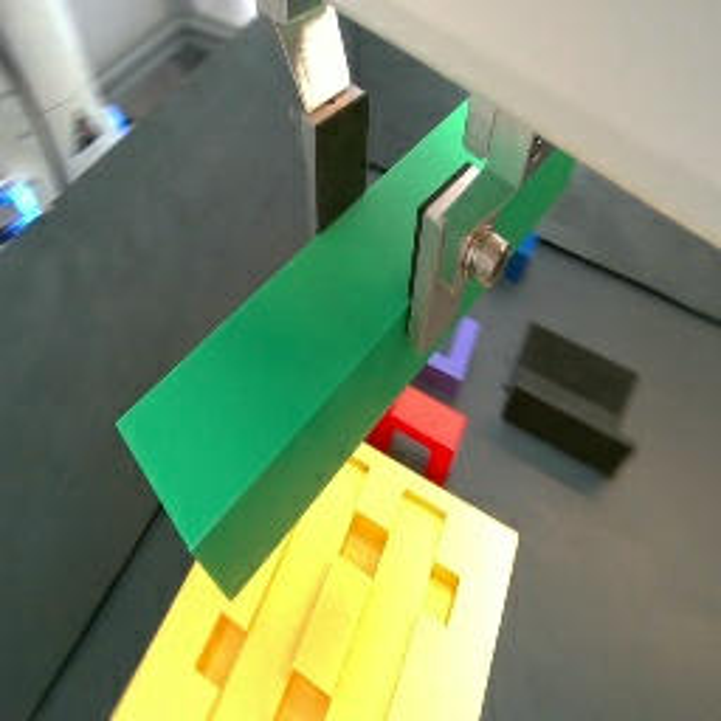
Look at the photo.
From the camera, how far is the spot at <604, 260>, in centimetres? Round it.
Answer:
58 centimetres
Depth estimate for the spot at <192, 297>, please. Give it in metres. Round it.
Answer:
0.46 metres
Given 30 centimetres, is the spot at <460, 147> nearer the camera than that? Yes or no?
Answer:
yes
